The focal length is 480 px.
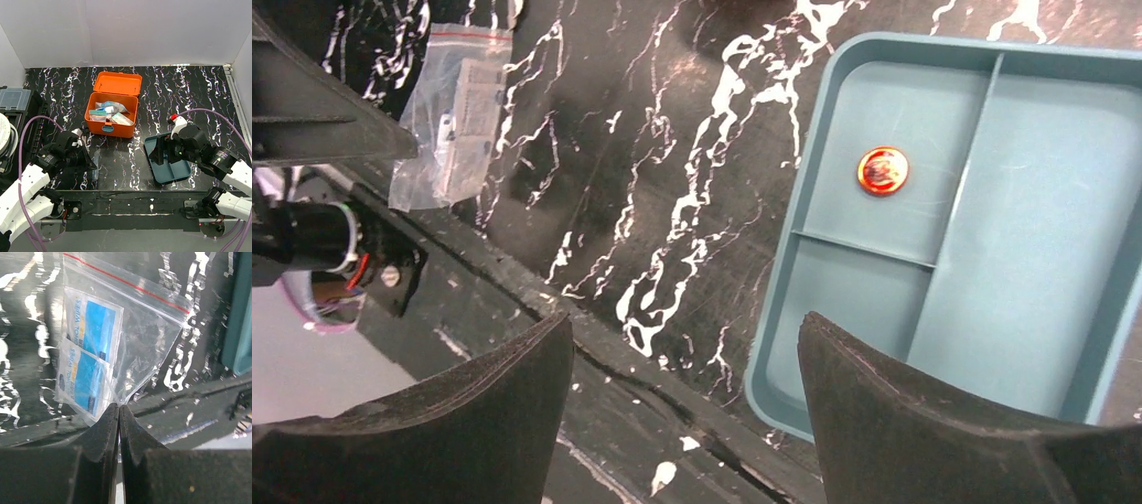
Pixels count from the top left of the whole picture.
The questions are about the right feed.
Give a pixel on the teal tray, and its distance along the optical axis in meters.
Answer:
[1029, 243], 0.240 meters

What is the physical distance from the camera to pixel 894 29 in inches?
10.40

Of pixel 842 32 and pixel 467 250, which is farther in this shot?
pixel 467 250

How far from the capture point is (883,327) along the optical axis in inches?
10.53

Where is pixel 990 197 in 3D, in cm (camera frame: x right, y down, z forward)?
(15.1, -2.8, 24.6)

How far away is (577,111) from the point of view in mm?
349

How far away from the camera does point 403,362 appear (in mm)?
430

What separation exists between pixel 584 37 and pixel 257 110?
0.197m

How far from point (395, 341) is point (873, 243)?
0.422 m

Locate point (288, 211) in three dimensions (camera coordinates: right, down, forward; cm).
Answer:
(-34.2, -3.4, 39.1)

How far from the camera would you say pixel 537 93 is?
36.4 centimetres

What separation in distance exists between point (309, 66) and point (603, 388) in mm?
260

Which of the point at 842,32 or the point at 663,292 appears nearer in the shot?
the point at 842,32

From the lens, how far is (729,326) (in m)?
0.305

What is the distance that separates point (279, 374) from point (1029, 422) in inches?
27.07

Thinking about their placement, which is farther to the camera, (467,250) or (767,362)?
(467,250)

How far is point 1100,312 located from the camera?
0.735 feet

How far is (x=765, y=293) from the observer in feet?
0.968
